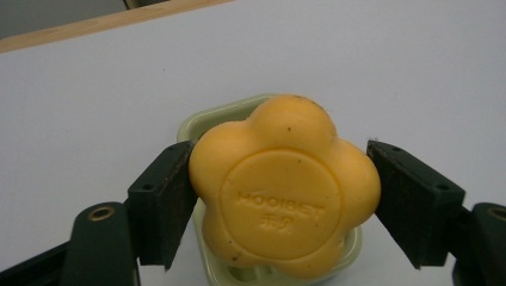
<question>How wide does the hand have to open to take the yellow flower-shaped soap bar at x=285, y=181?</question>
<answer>51 mm</answer>
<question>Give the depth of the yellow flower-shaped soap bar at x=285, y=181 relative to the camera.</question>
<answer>73 mm</answer>
